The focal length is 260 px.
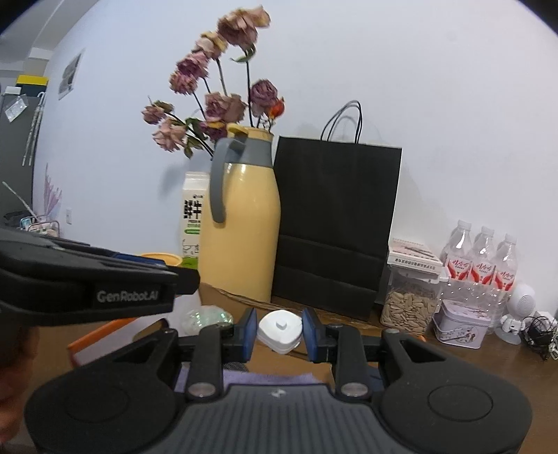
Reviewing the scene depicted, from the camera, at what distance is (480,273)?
41.8 cm

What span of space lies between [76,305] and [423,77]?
2.215 feet

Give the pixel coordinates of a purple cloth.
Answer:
(265,379)

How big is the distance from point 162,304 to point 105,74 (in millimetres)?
1468

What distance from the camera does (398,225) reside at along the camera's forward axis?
52.5 centimetres

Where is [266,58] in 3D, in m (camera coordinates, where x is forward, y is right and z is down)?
(0.558, -0.034, -0.525)

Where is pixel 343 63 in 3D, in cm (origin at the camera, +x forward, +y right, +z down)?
(48.8, 15.4, -45.4)

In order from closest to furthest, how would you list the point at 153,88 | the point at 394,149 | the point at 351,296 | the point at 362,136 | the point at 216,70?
the point at 394,149 → the point at 351,296 → the point at 362,136 → the point at 216,70 → the point at 153,88

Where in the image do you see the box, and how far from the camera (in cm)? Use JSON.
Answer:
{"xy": [223, 294], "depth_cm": 35.8}

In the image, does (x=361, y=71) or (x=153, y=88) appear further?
(x=153, y=88)

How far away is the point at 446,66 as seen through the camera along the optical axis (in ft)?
1.277

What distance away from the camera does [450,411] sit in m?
0.040

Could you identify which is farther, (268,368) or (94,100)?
(94,100)

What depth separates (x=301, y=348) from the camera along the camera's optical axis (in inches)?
13.37

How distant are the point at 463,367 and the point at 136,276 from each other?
0.114 m

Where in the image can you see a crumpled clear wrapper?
(206, 317)

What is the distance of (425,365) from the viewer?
0.061 metres

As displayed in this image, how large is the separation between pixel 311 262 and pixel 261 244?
5.13 inches

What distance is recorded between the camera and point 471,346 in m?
0.370

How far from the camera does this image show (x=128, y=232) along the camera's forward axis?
90.2 cm

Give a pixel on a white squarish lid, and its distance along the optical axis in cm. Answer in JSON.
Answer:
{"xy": [280, 330], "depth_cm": 13.7}
